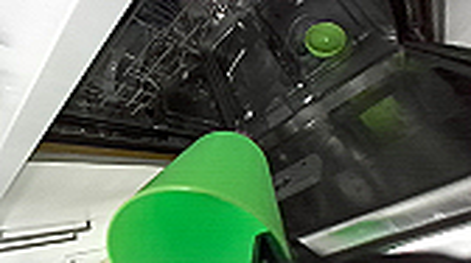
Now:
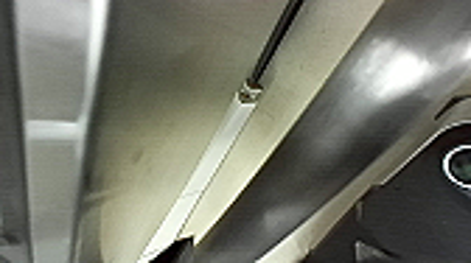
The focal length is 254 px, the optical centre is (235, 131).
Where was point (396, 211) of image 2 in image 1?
out of view
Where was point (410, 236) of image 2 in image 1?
out of view
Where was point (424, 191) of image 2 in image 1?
out of view
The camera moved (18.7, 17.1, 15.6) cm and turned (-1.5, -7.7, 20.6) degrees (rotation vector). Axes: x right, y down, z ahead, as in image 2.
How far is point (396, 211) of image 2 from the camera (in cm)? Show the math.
Same point in image 1: out of view, so can't triangulate
Depth by eye ≈ 36.3 cm
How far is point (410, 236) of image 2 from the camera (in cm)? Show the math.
Same point in image 1: out of view, so can't triangulate
Depth by eye ≈ 35.3 cm
